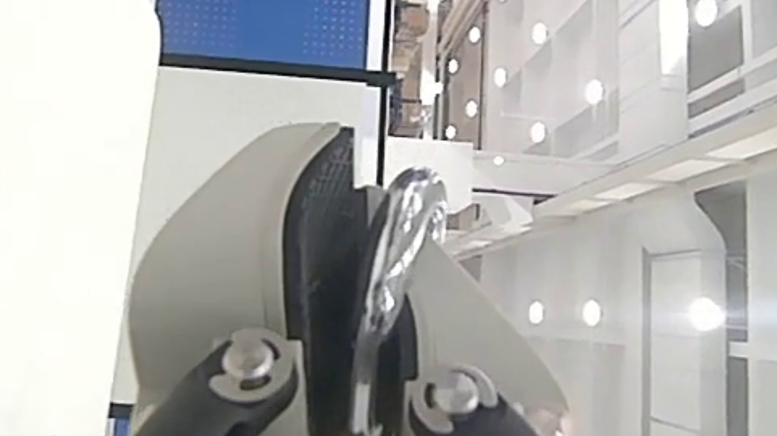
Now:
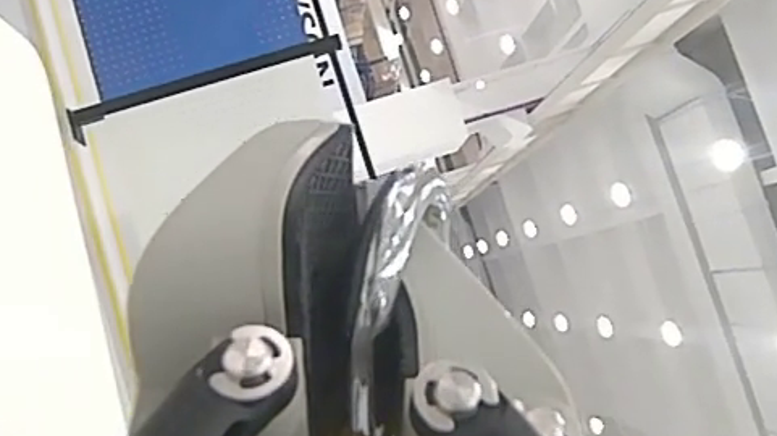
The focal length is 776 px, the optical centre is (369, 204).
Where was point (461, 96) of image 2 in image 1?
[477, 164]
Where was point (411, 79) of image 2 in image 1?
[436, 130]
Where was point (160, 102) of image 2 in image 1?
[205, 72]
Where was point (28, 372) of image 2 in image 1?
[64, 365]
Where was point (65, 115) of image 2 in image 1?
hidden
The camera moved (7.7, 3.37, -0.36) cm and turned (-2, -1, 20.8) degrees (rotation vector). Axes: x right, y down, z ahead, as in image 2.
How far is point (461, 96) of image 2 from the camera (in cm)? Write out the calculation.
Same point in image 1: (477, 164)
Lens distortion: small
Corrected for the turn = (477, 164) rotated by (2, 1, -20.8) degrees = (465, 99)
Shift in x = 465 - 461 = 4 px, too small to triangulate
Depth by eye ≈ 827.3 cm
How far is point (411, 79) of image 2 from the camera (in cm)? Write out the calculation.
Same point in image 1: (436, 130)
Lens distortion: small
Corrected for the turn = (436, 130) rotated by (2, 1, -20.8) degrees = (414, 81)
Shift in x = 414 - 411 = 3 px, too small to triangulate
Depth by eye ≈ 845.8 cm
